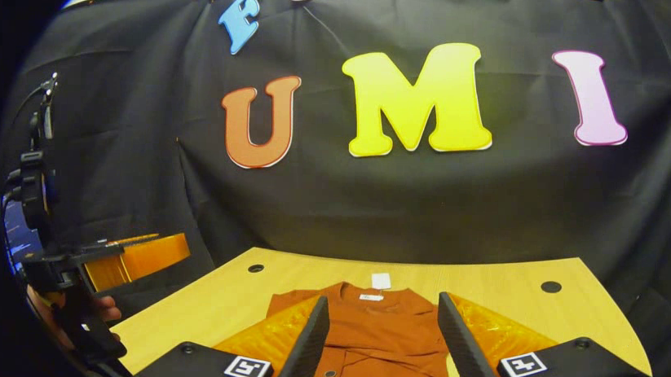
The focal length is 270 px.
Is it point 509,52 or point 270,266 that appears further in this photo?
point 270,266

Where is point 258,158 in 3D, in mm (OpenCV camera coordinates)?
(-238, -104, 779)

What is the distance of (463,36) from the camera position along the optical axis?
0.49 m

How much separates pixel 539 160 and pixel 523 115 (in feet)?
0.42

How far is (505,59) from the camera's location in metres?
0.46

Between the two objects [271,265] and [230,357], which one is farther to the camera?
[271,265]

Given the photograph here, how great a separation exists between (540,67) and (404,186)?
49.9 cm

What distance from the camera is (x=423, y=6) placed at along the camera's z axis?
514mm

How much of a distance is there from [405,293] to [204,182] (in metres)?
0.82

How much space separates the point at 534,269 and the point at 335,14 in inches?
38.58

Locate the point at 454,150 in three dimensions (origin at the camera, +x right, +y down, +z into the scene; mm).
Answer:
(271, -102, 551)

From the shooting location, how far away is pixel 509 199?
524 mm

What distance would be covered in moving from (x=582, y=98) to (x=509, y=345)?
0.69 metres

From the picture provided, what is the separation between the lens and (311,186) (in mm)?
733

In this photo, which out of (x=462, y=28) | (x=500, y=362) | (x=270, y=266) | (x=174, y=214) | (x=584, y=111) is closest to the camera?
(x=500, y=362)

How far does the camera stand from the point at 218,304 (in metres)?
0.56

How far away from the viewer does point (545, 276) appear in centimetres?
45.4

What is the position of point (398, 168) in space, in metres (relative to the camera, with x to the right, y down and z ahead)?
(0.151, -0.054, 0.618)

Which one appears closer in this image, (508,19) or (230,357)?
(230,357)

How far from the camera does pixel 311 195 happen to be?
741mm

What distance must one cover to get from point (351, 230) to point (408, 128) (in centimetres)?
35.4

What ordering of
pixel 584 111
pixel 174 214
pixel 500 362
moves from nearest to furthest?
pixel 500 362, pixel 584 111, pixel 174 214

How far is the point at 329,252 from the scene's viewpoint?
0.81 metres
